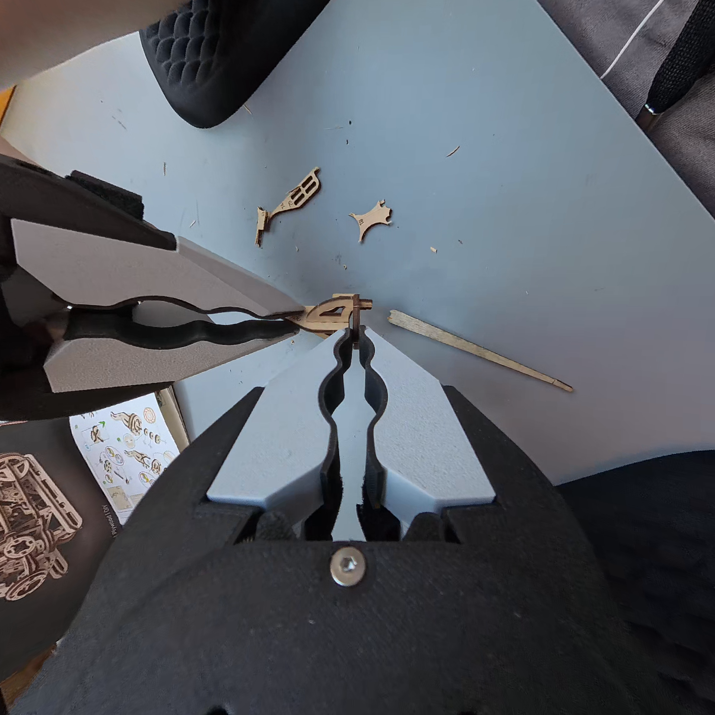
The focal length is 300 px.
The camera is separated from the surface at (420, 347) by 183mm.
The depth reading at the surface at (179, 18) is 213mm.
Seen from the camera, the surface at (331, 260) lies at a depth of 202mm.
